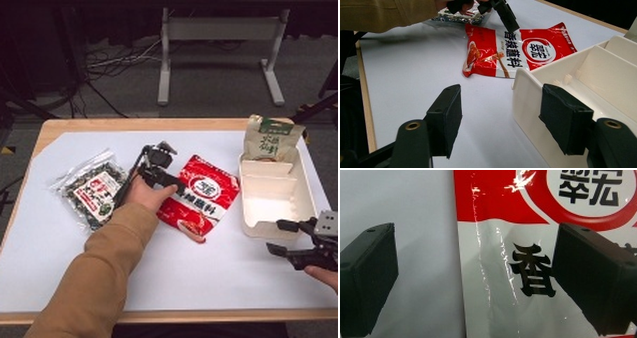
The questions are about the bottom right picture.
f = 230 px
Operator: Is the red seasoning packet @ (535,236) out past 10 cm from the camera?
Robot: yes
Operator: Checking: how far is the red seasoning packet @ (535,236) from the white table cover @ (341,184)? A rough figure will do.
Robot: 10 cm
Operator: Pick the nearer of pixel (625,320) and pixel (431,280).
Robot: pixel (625,320)
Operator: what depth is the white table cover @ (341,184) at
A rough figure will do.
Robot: 10 cm
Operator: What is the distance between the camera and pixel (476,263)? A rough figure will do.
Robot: 11 cm
